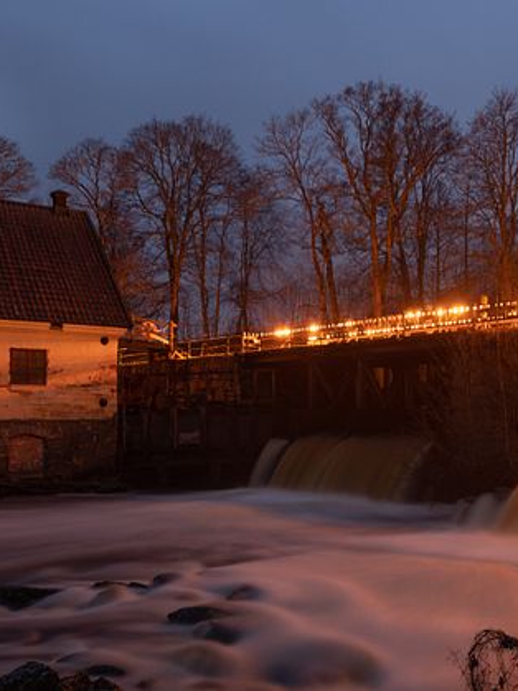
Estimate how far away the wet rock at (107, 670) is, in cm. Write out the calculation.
Opposite edges: (87, 668), (126, 672)
Actual size ≈ 36.4 cm
Apparent size = √((126 − 87)² + (672 − 668)²) = 39 px
Focal length ≈ 810 px
Distance from the camera = focal length × actual size ÷ apparent size = 810 × 36.4 ÷ 39 = 756.0 cm
